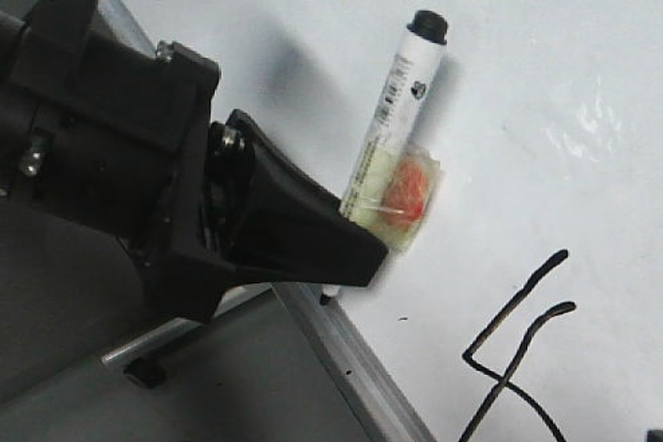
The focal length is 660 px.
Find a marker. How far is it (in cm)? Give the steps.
Pixel: (411, 74)
Endpoints: (376, 110), (414, 125)
Span in pixels = √((414 − 376)² + (125 − 110)²) = 41 px
Physical span ≈ 1.6 cm
Distance = focal length × physical span ÷ span in pixels = 660 × 1.6 ÷ 41 = 25.8 cm
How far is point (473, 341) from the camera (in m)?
0.26
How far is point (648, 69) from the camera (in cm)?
21.5
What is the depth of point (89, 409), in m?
1.30
